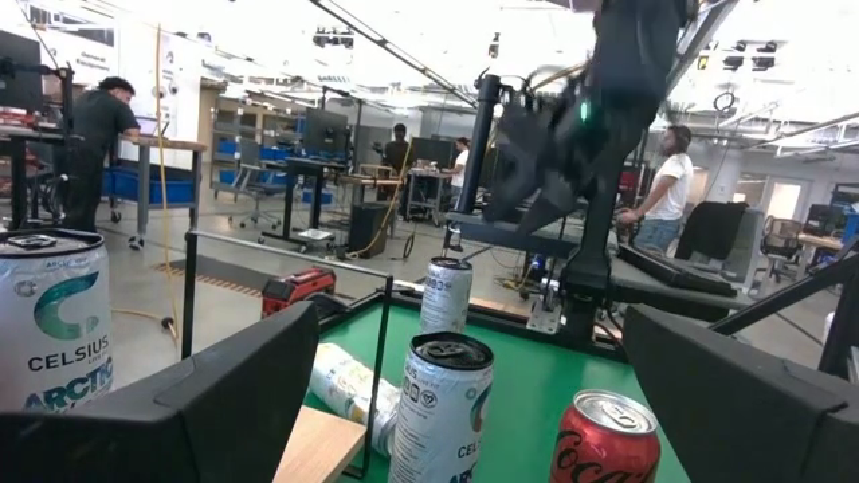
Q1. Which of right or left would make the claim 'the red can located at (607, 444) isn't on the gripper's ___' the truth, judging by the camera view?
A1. Left

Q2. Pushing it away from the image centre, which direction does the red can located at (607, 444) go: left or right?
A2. Right

